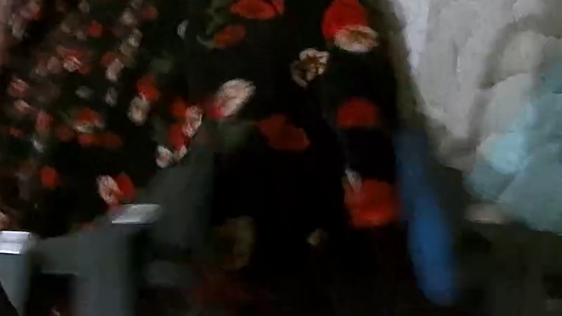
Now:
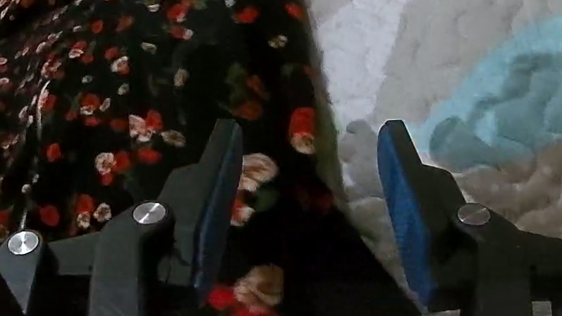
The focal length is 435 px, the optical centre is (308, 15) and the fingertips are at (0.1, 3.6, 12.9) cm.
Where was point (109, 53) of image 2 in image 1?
[104, 59]
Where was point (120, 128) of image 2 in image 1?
[114, 146]
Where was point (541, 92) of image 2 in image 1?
out of view
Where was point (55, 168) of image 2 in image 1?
[58, 193]
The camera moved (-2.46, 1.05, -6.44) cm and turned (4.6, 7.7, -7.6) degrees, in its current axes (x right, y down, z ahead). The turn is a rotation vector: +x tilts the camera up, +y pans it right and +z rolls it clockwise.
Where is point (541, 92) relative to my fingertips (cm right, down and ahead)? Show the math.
Match in image 1: out of view, so can't triangulate
Depth ≈ 15.5 cm
Right of the camera ≈ 9.4 cm
Down from the camera ≈ 3.1 cm
Offset = (right, down, depth) - fingertips = (9.4, 3.1, 15.5) - (0.1, 3.6, 12.9) = (9.3, -0.5, 2.6) cm
Is that point where the fingertips would close? no
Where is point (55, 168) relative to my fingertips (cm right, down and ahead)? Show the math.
Match in image 1: (58, 193)
Lens distortion: too large to triangulate
Depth ≈ 22.0 cm
Right of the camera ≈ -15.4 cm
Down from the camera ≈ 9.3 cm
Offset = (right, down, depth) - fingertips = (-15.4, 9.3, 22.0) - (0.1, 3.6, 12.9) = (-15.5, 5.7, 9.1) cm
Is that point where the fingertips would close? no
